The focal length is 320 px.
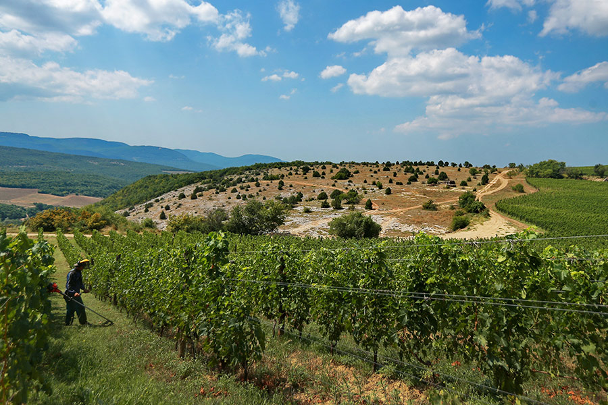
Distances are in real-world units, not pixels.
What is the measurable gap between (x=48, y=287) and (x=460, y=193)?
53.9 meters

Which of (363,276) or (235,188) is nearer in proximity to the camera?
(363,276)

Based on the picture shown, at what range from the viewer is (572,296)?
459cm

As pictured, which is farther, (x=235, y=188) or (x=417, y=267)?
(x=235, y=188)

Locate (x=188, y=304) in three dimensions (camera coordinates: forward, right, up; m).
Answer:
(6.56, -2.39, -2.11)

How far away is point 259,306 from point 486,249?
17.9 feet

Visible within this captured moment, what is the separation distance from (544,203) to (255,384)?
5024 cm

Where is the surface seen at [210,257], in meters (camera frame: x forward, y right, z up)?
(6.11, -1.81, -1.06)

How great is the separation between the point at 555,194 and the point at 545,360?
181 ft

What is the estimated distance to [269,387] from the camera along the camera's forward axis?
523 cm

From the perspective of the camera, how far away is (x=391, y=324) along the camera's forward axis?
19.2 feet

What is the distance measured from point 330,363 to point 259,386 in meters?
1.65

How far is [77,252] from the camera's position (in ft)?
68.8

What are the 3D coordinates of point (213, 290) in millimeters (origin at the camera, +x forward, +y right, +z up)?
(5871, -1686, -1636)

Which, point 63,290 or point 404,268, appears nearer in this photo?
point 404,268

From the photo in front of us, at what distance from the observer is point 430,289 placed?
536cm

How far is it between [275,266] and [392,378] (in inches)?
149

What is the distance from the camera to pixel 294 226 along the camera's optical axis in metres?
40.9

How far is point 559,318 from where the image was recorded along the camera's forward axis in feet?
14.9

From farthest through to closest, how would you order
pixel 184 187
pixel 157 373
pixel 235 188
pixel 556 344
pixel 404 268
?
pixel 184 187
pixel 235 188
pixel 404 268
pixel 157 373
pixel 556 344

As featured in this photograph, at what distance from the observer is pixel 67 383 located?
4.26 m

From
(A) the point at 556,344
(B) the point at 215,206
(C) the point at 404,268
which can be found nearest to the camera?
(A) the point at 556,344

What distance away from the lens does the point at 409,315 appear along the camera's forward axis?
217 inches
